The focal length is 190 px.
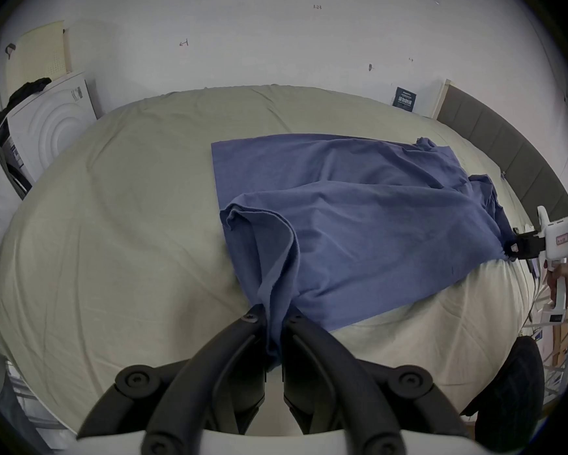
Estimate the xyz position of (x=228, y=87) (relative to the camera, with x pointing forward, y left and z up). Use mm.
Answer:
(639, 237, 617)

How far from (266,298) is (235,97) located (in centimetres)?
64.5

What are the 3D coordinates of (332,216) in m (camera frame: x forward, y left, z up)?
(0.199, -0.054, 0.012)

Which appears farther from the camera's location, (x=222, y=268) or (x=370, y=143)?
(x=370, y=143)

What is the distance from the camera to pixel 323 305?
144mm

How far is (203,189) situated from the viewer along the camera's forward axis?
21.6cm

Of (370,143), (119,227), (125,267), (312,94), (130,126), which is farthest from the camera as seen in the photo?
(312,94)

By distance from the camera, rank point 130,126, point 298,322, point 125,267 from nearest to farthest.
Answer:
1. point 298,322
2. point 125,267
3. point 130,126

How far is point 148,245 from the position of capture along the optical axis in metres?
0.162

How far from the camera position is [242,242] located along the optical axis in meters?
0.168

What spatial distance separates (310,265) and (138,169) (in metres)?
0.304

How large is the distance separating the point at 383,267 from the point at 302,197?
0.379 ft

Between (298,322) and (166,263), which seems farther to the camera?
(166,263)

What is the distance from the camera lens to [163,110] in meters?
0.430

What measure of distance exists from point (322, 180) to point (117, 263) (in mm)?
269

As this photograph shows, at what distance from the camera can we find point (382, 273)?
168 millimetres

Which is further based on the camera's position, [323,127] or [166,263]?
[323,127]

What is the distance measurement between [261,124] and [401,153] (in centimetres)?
29.5

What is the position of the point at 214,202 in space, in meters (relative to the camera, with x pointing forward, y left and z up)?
(0.205, 0.081, 0.030)

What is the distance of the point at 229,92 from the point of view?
22.37 inches

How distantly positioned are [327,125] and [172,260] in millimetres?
406

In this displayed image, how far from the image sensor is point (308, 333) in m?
0.076

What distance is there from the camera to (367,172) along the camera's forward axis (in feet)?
0.864
